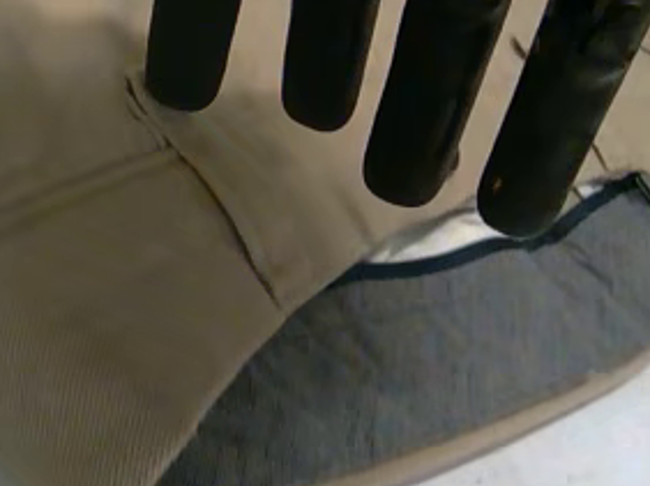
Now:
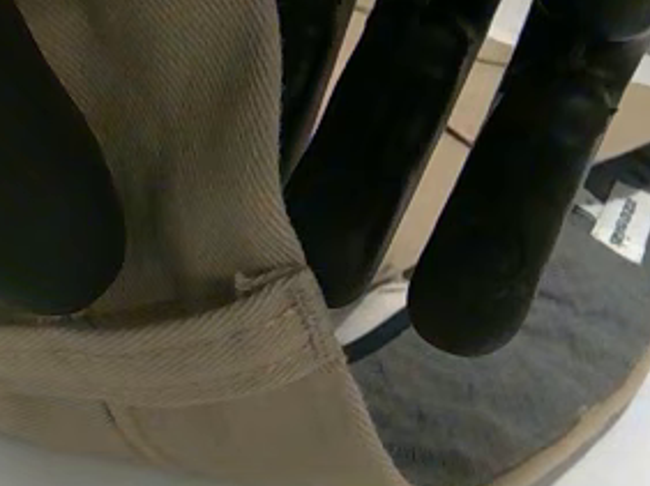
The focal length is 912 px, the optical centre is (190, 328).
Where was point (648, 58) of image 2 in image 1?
out of view
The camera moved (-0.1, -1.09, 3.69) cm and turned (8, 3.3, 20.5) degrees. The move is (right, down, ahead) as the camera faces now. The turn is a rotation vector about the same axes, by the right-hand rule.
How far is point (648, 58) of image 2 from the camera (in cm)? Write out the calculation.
In image 1: out of view, so can't triangulate
Estimated depth ≈ 61.0 cm
